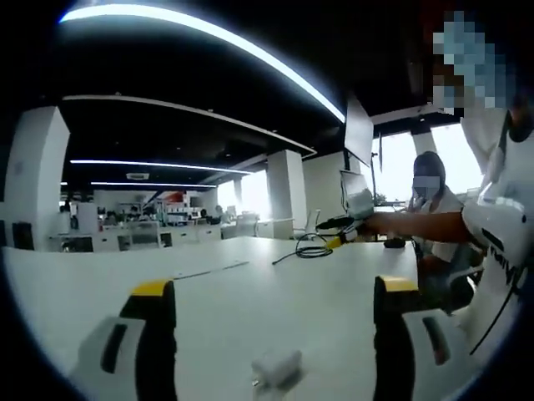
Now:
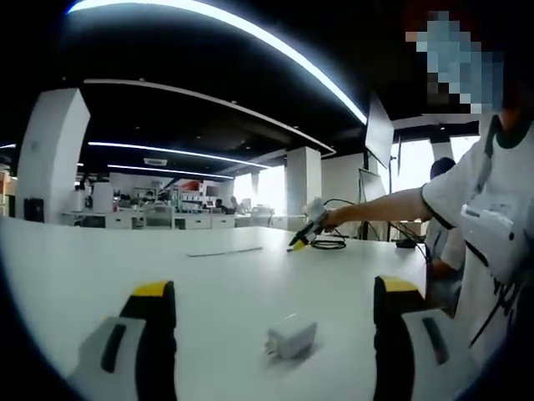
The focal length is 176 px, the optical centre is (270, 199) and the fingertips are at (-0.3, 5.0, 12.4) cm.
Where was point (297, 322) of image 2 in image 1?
[281, 353]
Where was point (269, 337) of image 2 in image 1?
[254, 370]
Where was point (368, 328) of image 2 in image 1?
[365, 332]
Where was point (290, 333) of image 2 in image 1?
[274, 366]
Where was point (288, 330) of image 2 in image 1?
[271, 363]
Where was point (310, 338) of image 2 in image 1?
[296, 365]
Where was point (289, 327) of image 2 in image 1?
[272, 359]
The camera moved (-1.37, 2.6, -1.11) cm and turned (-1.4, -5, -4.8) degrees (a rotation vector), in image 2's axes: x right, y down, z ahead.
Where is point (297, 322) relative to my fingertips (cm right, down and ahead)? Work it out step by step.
Same point in image 1: (281, 353)
Lens distortion: too large to triangulate
Depth ≈ 15.1 cm
Right of the camera ≈ 2.8 cm
Down from the camera ≈ 12.9 cm
From the fingertips = (right, down, depth) − fingertips = (2.8, 12.9, 15.1) − (-0.3, 5.0, 12.4) = (3.1, 7.9, 2.7) cm
Between the fingers? no
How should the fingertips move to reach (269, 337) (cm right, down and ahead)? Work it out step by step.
Same point in image 1: (254, 370)
Lens distortion: too large to triangulate
Depth ≈ 13.9 cm
Right of the camera ≈ -0.1 cm
Down from the camera ≈ 13.9 cm
From the fingertips = (right, down, depth) − fingertips = (-0.1, 13.9, 13.9) − (-0.3, 5.0, 12.4) = (0.2, 8.9, 1.5) cm
Between the fingers? no
